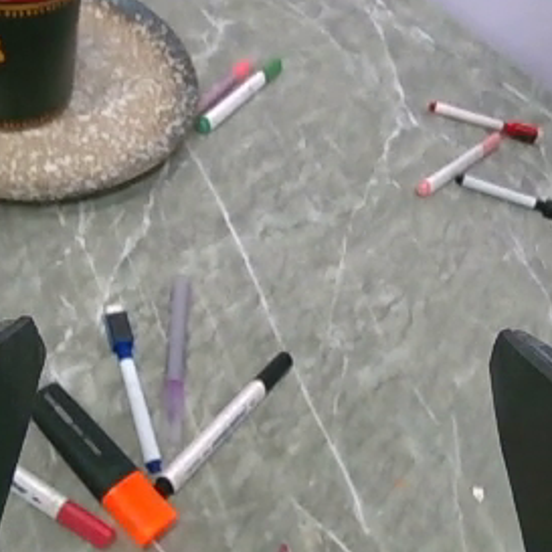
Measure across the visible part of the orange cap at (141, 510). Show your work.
Actual size ≈ 3.6 cm
Endpoints: (116, 483), (162, 534)
Apparent size = √((162 − 116)² + (534 − 483)²) = 69 px
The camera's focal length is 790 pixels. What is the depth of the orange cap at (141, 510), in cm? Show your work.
Depth = focal length × actual size / apparent size = 790 × 3.6 / 69 = 41.2 cm
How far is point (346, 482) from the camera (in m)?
0.47
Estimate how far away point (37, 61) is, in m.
0.53
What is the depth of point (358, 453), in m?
0.49
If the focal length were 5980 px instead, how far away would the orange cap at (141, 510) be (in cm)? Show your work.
Depth = focal length × actual size / apparent size = 5980 × 3.6 / 69 = 312.0 cm
